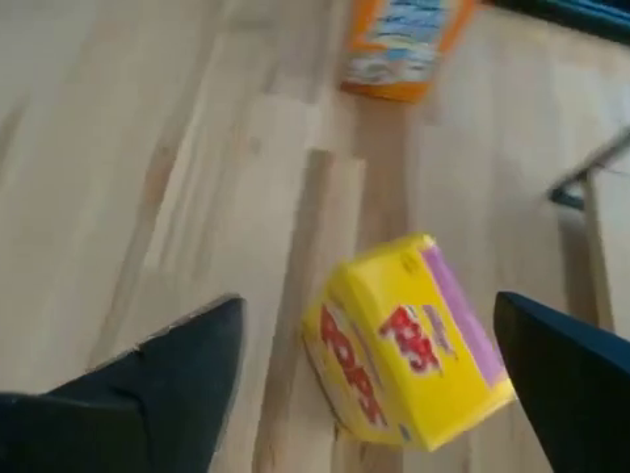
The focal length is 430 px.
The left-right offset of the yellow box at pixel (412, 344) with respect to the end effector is 1.6 centimetres right.
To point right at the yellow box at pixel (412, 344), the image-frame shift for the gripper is down.
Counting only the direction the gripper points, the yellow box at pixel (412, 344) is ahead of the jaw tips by 3.0 centimetres.
